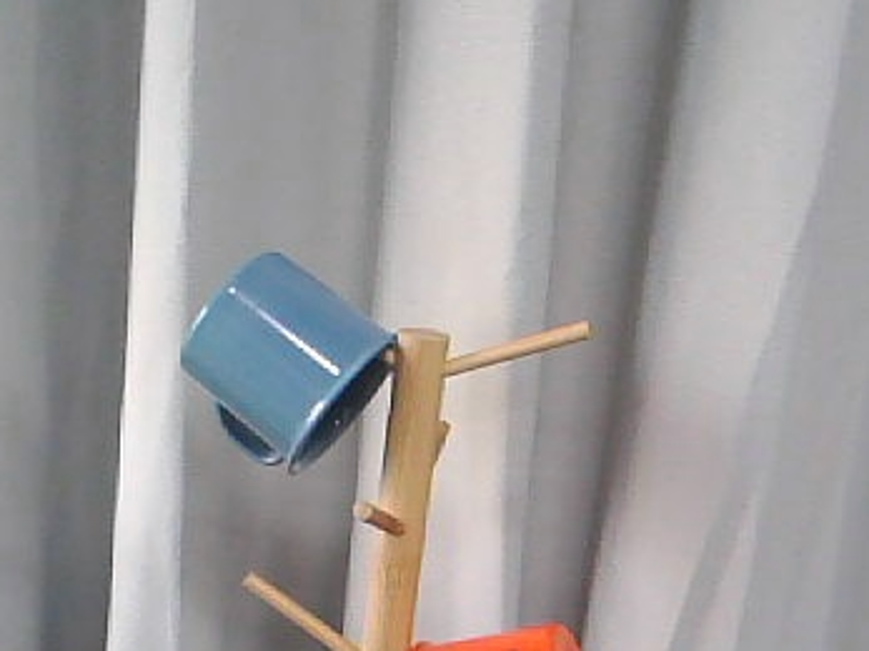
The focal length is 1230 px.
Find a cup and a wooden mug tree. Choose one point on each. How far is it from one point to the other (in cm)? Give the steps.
Cup: pixel (291, 361), depth ≈ 50.4 cm
Wooden mug tree: pixel (414, 436), depth ≈ 50.9 cm
Difference across the image ≈ 5.8 cm
Depth difference = 50.9 - 50.4 = 0.5 cm
Straight-line distance = sqrt(difference across the image^2 + depth difference^2) = sqrt(5.8^2 + 0.5^2) = 5.8 cm
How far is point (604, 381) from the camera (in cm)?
64.2
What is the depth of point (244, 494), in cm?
69.7
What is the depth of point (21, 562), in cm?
72.3
